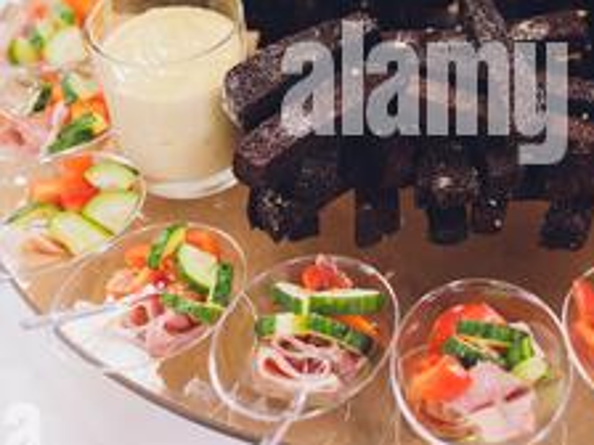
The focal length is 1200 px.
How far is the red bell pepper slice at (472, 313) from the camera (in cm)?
51.2
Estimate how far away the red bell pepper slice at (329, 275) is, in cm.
52.9
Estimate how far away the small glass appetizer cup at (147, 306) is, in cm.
52.6
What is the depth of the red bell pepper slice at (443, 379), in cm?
48.3
